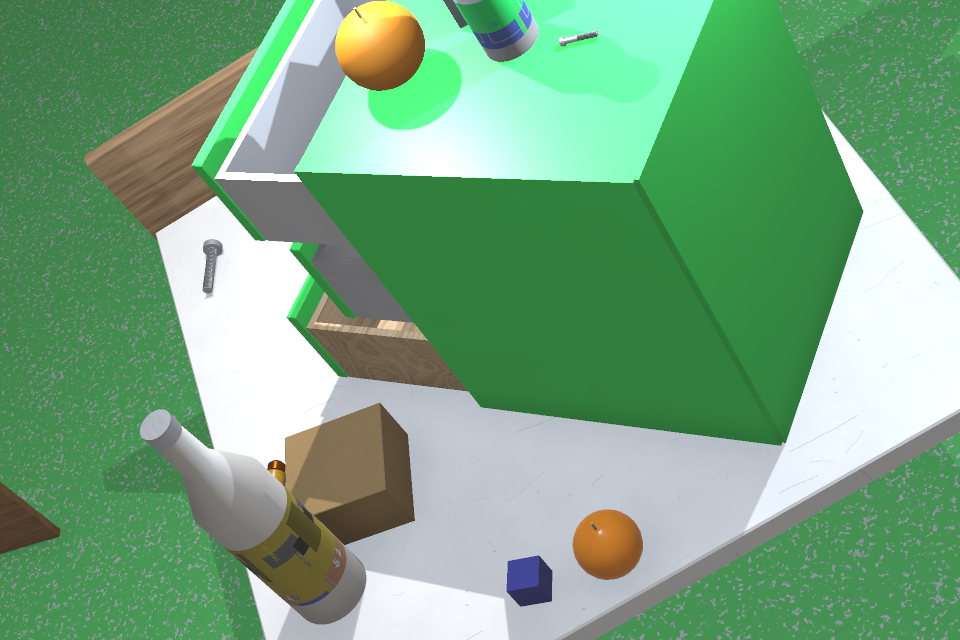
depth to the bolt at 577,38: 1.3 m
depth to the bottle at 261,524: 1.4 m
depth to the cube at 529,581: 1.4 m
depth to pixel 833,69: 2.6 m
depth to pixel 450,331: 1.5 m
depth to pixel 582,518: 1.5 m
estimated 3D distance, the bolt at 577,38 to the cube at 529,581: 0.5 m
